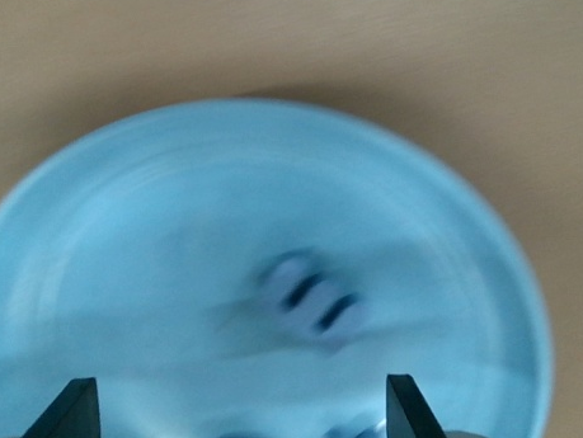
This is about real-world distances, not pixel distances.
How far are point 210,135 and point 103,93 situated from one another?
0.041m

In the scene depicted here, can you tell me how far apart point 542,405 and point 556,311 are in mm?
35

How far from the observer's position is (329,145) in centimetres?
14.8

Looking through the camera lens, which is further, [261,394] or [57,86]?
[261,394]

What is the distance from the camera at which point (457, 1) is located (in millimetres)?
148

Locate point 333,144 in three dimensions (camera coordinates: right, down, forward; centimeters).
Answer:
(1.2, -2.2, 14.7)

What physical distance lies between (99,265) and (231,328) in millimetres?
52

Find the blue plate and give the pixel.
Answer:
(121, 257)

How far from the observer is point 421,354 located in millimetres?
180

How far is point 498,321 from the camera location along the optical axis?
0.163 metres

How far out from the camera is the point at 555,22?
14.9 cm

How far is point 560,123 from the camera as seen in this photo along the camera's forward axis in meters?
0.158

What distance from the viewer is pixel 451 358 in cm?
17.8

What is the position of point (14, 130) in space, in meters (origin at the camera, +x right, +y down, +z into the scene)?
(-0.095, -0.030, 0.163)

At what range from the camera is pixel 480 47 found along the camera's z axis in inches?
5.96

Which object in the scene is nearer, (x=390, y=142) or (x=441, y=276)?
(x=390, y=142)

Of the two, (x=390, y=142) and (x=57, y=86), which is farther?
(x=57, y=86)

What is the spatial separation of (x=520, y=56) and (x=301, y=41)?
0.222 ft
